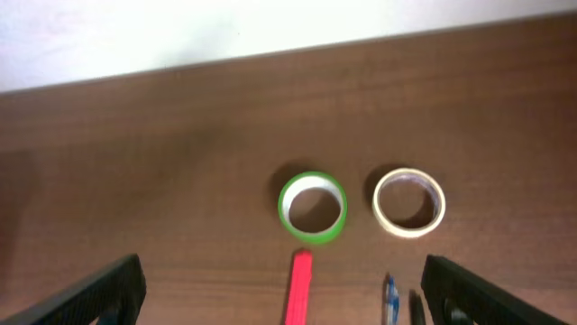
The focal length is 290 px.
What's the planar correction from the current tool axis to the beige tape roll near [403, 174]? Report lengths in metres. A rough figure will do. right: 0.16 metres; down: 0.12 metres
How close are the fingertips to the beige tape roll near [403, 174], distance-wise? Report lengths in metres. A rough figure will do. about 0.36 metres
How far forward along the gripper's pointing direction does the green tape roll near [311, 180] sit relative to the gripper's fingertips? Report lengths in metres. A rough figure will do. about 0.29 metres
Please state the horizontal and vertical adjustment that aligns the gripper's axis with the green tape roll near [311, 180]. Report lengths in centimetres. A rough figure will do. right: 3 centimetres; down: 12 centimetres
